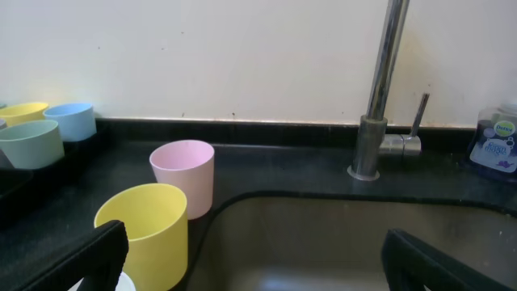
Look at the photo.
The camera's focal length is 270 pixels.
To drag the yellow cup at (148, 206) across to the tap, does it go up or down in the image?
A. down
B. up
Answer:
B.
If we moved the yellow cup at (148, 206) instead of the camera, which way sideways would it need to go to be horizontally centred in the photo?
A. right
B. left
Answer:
A.
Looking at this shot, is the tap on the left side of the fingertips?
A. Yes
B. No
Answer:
B.
